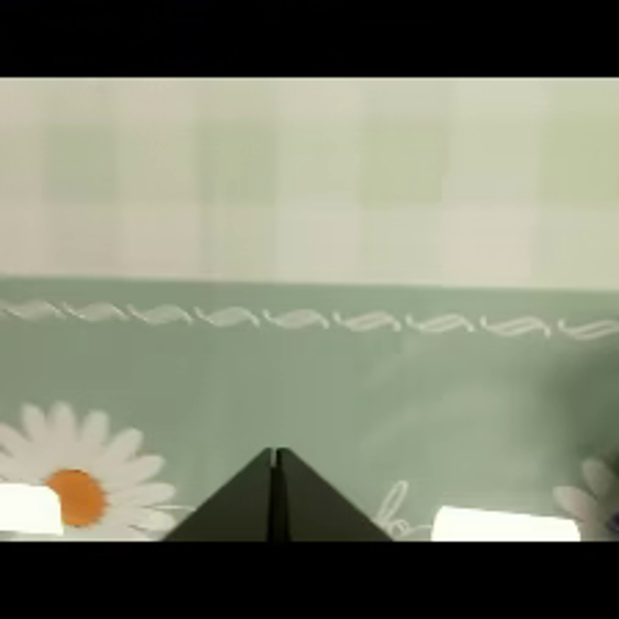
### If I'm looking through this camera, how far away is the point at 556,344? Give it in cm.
31.4 cm.

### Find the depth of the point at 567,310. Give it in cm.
30.9 cm.

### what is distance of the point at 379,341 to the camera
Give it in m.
0.330 m.

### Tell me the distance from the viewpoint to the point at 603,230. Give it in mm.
298 mm.

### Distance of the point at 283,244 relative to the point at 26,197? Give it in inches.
5.7 in.

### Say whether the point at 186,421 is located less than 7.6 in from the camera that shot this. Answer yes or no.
No.

